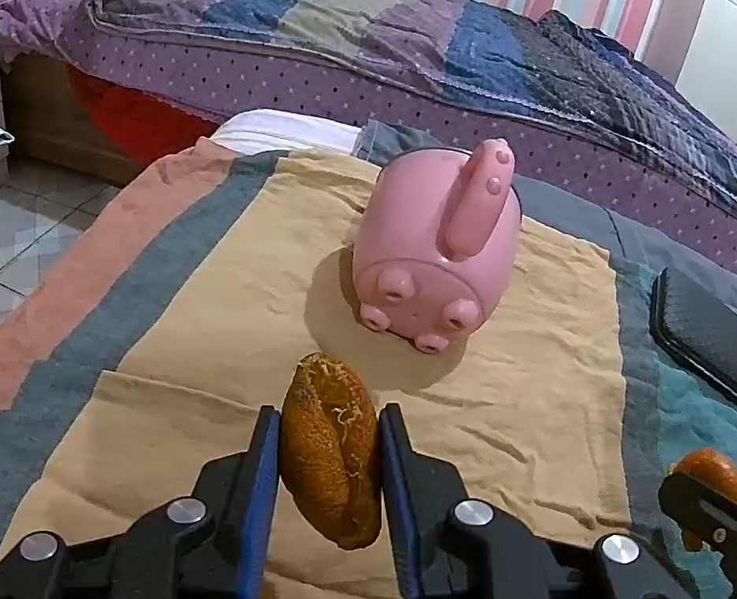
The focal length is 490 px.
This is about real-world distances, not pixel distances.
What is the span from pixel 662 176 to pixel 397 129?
1.947ft

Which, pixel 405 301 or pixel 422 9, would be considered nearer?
pixel 405 301

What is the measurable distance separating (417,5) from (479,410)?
122.2cm

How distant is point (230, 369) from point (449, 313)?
90mm

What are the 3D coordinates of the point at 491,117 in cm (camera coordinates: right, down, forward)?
(20.1, -29.1, 73.3)

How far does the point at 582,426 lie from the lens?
8.24 inches

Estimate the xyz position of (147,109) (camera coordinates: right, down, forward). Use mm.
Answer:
(-436, -384, 857)

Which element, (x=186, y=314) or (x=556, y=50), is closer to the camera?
(x=186, y=314)

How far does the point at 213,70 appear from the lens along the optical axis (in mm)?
781

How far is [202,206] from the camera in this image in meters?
0.26

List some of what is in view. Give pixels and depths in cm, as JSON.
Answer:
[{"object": "pink pig-shaped cup", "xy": [435, 260], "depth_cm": 19.1}]

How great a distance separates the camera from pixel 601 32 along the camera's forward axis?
2.10 meters

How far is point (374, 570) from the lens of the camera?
5.50 inches

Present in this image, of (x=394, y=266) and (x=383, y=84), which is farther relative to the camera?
(x=383, y=84)

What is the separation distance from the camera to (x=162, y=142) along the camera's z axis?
35.23 inches

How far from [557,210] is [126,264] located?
0.29 meters

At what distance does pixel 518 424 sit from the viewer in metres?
0.20

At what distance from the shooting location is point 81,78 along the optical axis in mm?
842
